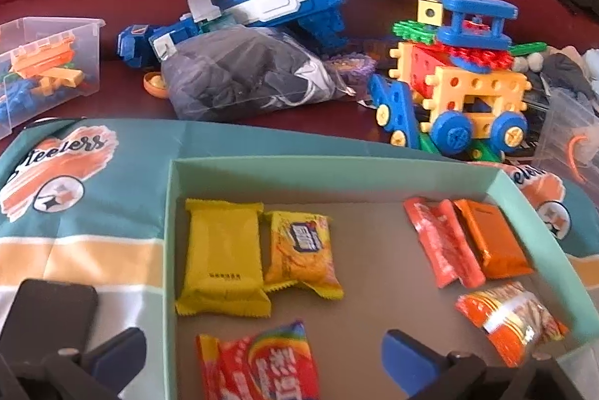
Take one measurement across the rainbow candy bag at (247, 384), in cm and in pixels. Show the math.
True size ≈ 7.2 cm
Edges: (205, 390), (318, 374)
Size in the image = √((318 - 205)² + (390 - 374)²) = 114 px
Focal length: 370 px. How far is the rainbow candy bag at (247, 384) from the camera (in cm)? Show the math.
Depth = focal length × true size / size in the image = 370 × 7.2 / 114 = 23.4 cm
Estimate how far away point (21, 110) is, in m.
0.503
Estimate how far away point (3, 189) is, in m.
0.353
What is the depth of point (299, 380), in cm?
22.2
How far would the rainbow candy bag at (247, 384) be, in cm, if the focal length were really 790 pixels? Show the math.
Depth = focal length × true size / size in the image = 790 × 7.2 / 114 = 49.9 cm
